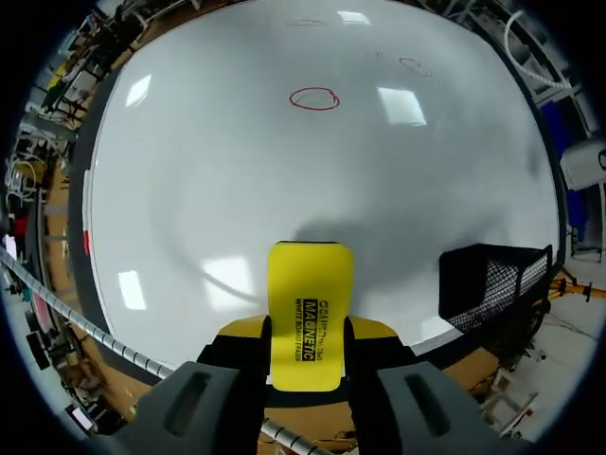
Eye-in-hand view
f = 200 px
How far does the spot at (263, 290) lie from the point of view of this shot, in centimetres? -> 16 cm
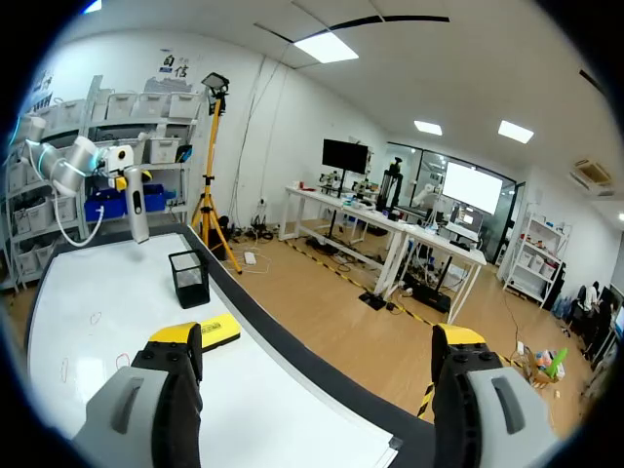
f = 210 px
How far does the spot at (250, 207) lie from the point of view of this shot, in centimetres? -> 287 cm
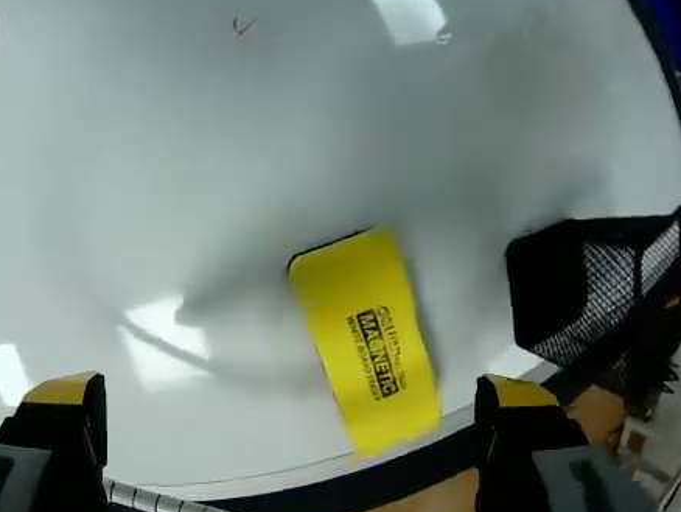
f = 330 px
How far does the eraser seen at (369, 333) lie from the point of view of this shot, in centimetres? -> 15 cm
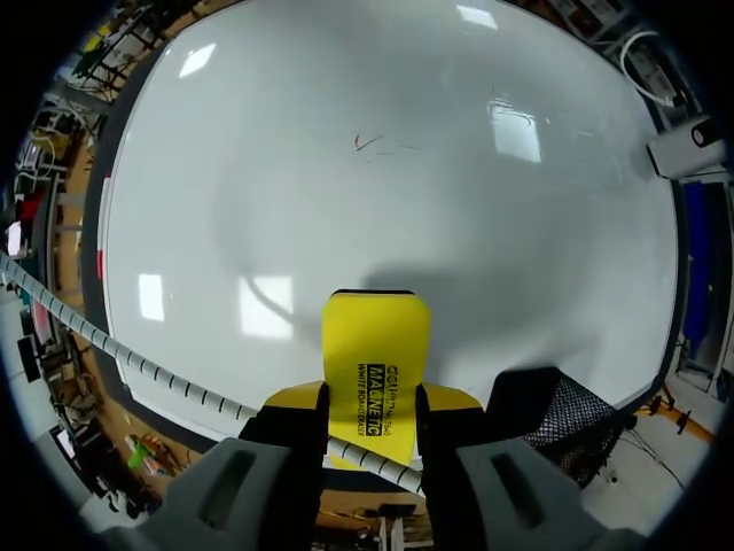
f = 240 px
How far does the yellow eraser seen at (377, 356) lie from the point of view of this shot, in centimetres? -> 11 cm
